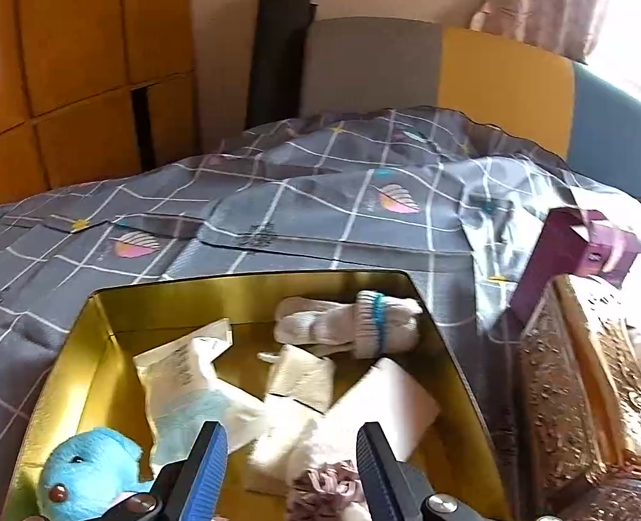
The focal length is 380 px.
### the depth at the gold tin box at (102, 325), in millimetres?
around 295mm

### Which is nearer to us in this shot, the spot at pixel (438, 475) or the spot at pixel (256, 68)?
the spot at pixel (438, 475)

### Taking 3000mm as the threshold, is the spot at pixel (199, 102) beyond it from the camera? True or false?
false

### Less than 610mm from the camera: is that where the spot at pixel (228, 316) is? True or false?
true

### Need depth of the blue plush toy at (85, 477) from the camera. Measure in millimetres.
around 137mm

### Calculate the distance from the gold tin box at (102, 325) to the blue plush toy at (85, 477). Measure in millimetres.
around 184mm

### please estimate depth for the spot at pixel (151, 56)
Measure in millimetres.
around 1041mm

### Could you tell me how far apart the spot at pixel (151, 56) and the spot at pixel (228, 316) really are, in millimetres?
around 1138mm

